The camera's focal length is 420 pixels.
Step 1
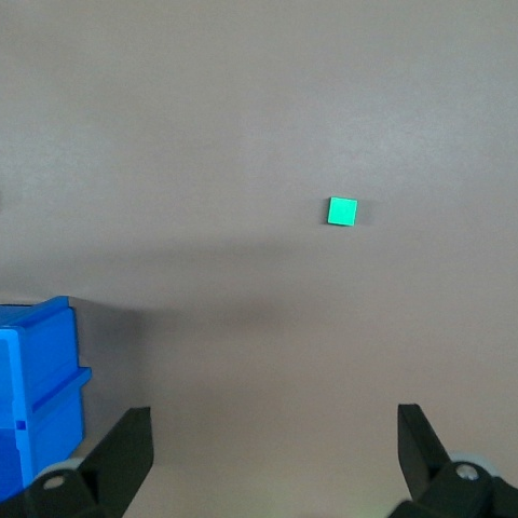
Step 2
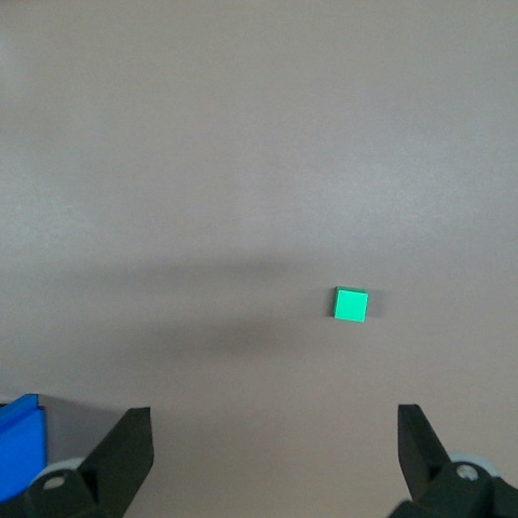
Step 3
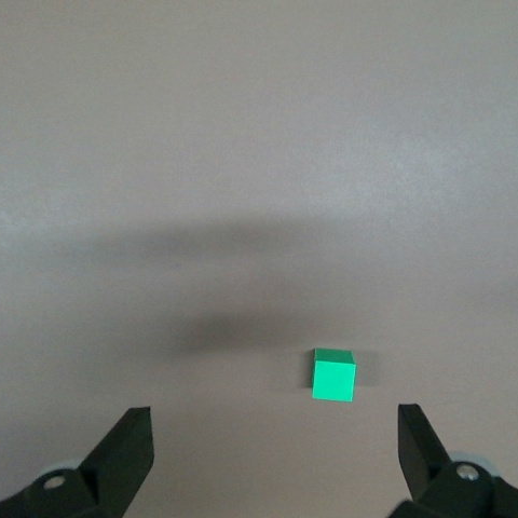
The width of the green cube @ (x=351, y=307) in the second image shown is 0.038 m.
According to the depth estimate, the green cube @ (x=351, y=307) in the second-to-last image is 0.498 m from the camera.
